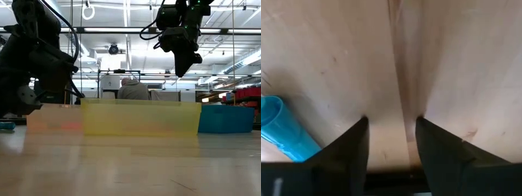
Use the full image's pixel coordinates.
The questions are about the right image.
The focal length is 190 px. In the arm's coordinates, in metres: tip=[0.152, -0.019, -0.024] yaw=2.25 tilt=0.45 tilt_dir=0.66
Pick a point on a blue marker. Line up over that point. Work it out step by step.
Blue marker: pixel (278, 130)
Spot straight below the gripper: (394, 126)
Offset right in the image ~ -0.056 m
Offset up in the image ~ 0.020 m, after correcting for the viewing angle (in raw pixels, the point is below the landing spot)
Image right, in the arm's axes = (cos(yaw), sin(yaw)) = (cos(2.25), sin(2.25)) = (-0.628, 0.778)
Image up, in the arm's axes = (-sin(yaw), cos(yaw)) = (-0.778, -0.628)
Move = offset right * image right + offset up * image up = -0.056 * (-0.628, 0.778) + 0.020 * (-0.778, -0.628) = (0.020, -0.056) m
New position = tip + move = (0.152, -0.019) + (0.020, -0.056) = (0.172, -0.075) m
Distance to move = sqrt(0.020**2 + (-0.056)**2) = 0.059 m
Lined up already (within 0.02 m)? 0.059 >= 0.02, so no
